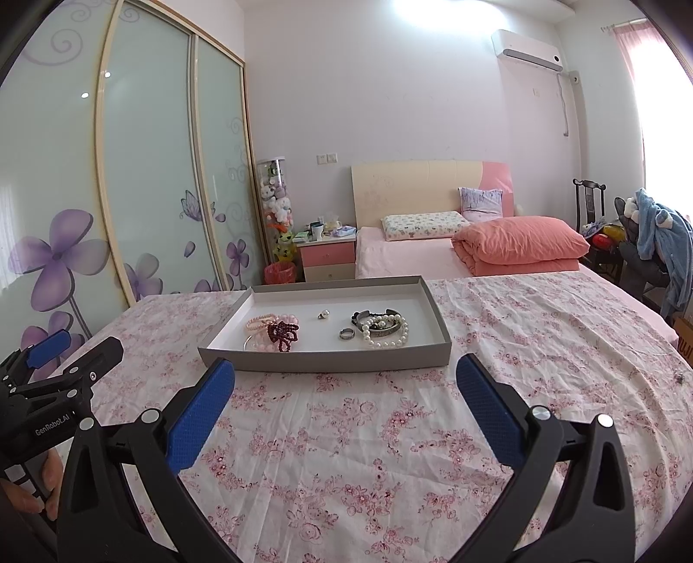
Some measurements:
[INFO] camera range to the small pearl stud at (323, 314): 43 centimetres.
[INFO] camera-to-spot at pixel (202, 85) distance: 127 centimetres.
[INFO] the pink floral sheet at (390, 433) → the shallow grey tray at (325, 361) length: 11 centimetres.
